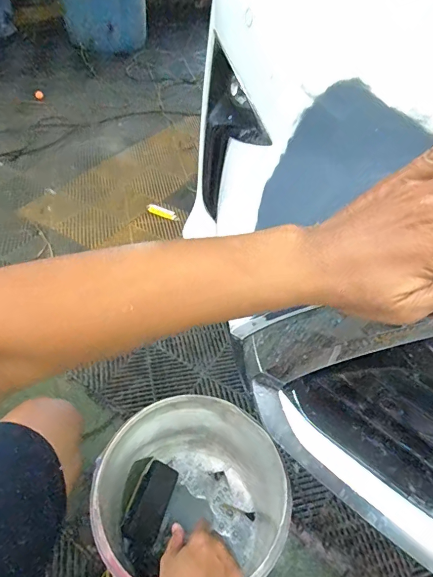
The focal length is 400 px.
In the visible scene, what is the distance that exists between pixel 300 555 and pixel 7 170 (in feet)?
5.845

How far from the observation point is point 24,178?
1.773m

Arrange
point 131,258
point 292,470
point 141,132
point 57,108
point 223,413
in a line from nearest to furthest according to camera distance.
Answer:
point 131,258
point 223,413
point 292,470
point 141,132
point 57,108

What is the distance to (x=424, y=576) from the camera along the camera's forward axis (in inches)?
31.32

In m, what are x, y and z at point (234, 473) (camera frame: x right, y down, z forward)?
(0.038, 0.388, 0.832)

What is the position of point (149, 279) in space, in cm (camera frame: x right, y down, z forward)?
(-4.5, -0.6, 26.4)

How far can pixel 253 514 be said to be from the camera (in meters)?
0.787

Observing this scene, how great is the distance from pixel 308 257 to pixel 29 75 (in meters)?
2.700

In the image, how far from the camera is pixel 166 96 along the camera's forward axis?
249.8cm

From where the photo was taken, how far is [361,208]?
0.292 m

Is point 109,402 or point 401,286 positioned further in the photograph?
point 109,402

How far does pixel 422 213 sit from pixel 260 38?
0.428 meters

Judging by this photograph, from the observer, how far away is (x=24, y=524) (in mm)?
564

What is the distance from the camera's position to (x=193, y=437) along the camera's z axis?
80.1cm

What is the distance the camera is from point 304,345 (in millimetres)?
416

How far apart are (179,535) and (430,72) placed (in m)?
0.740

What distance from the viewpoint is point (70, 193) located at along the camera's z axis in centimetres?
163.2

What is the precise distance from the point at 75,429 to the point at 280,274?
547 millimetres

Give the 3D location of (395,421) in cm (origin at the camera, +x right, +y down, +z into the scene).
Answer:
(20.1, 14.9, 44.5)

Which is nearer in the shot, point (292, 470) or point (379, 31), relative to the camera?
point (379, 31)

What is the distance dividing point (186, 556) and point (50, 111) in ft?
7.503

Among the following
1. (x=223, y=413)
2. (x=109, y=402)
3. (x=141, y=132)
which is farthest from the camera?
(x=141, y=132)
